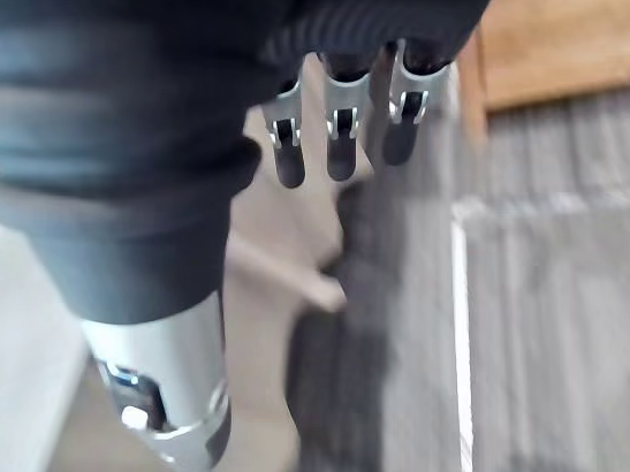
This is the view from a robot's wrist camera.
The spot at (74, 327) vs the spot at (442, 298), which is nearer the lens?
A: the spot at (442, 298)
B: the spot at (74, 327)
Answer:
B
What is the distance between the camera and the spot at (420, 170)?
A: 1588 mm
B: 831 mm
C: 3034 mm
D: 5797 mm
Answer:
B
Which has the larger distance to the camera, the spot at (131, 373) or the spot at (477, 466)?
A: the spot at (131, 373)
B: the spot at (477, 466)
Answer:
B
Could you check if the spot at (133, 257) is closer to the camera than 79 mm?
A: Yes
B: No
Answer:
A
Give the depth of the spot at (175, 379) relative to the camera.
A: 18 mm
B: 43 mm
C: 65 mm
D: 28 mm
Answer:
C
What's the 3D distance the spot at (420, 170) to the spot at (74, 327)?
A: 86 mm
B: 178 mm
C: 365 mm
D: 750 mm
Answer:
D
